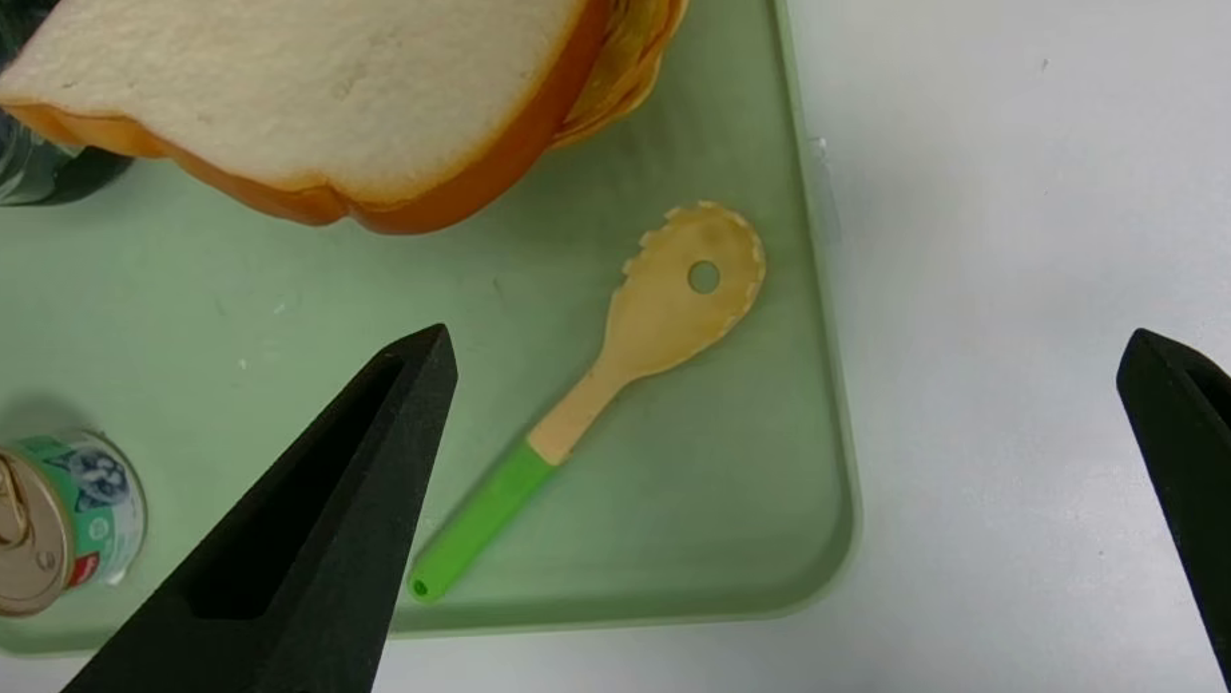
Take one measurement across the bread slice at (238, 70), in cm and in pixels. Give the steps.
Real span ≈ 14.7 cm
Opposite edges: (7, 70), (591, 70)
Span in the image = 591 − 7 = 584 px
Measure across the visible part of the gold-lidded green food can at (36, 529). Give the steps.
Real span ≈ 6.1 cm
Opposite edges: (25, 439), (47, 607)
Span in the image = √((47 − 25)² + (607 − 439)²) = 169 px
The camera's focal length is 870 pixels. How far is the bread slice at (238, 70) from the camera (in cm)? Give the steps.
Distance from the camera = focal length × real span ÷ span in the image = 870 × 14.7 ÷ 584 = 21.9 cm
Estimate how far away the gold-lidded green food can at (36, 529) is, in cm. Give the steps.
Distance from the camera = focal length × real span ÷ span in the image = 870 × 6.1 ÷ 169 = 31.4 cm
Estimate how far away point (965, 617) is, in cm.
26.5
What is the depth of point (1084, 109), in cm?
23.4
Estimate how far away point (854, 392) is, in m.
0.262
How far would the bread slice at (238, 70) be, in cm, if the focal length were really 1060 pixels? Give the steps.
Distance from the camera = focal length × real span ÷ span in the image = 1060 × 14.7 ÷ 584 = 26.7 cm
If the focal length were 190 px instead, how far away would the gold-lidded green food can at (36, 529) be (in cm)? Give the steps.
Distance from the camera = focal length × real span ÷ span in the image = 190 × 6.1 ÷ 169 = 6.9 cm
